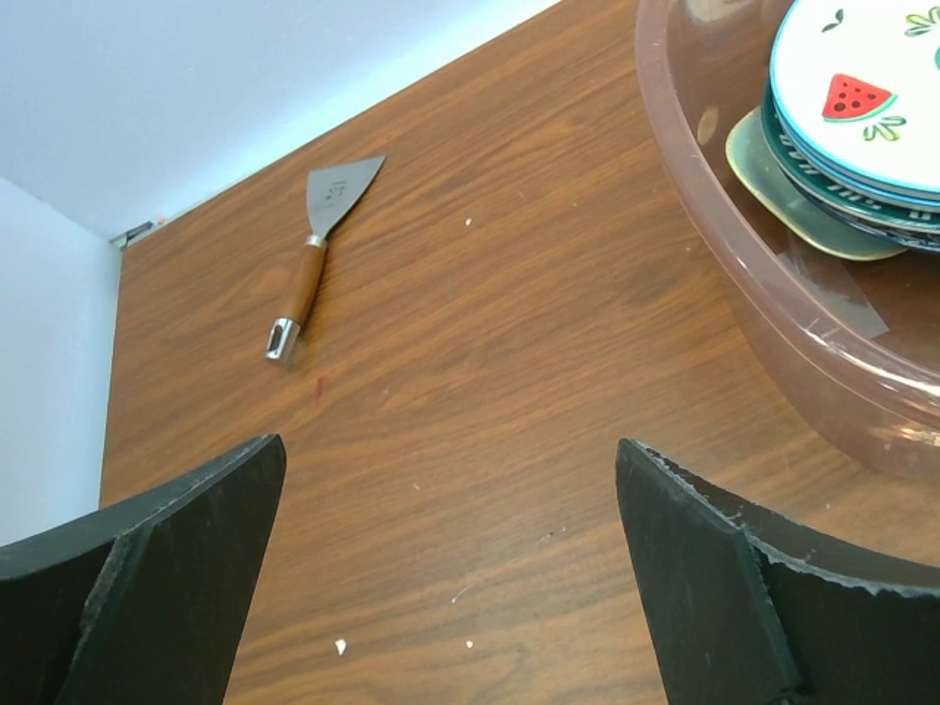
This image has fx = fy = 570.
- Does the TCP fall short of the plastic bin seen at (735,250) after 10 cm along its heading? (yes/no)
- No
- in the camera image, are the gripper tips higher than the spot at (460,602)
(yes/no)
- Yes
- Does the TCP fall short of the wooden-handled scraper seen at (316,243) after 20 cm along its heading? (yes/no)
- Yes
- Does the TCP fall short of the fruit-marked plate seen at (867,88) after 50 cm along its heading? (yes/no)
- No
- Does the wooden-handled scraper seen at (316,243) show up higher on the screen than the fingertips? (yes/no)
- Yes
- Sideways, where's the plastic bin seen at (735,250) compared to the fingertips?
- 9.9 cm to the right
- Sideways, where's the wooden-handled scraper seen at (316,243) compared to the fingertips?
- 13.3 cm to the left
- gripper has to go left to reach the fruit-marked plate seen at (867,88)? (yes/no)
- No
